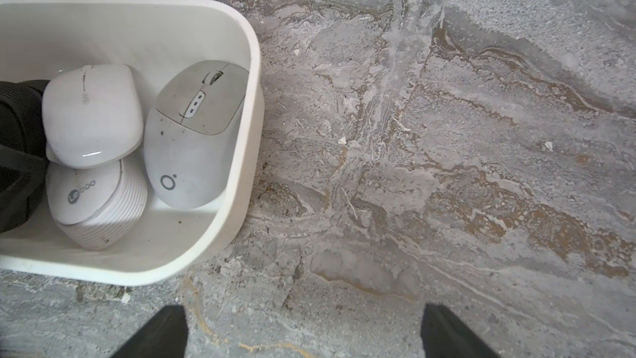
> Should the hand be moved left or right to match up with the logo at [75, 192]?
left
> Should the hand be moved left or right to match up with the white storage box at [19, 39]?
left
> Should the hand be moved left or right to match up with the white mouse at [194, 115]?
left
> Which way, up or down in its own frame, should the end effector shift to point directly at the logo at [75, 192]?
down
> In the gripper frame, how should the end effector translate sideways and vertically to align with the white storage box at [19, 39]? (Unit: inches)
left by 9.2 in / up by 2.2 in
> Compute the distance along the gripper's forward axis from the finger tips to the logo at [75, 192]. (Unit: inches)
4.0 in
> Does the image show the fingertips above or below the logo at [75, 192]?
below
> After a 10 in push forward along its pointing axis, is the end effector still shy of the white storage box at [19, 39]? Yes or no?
no
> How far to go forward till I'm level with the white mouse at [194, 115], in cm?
12.7 cm
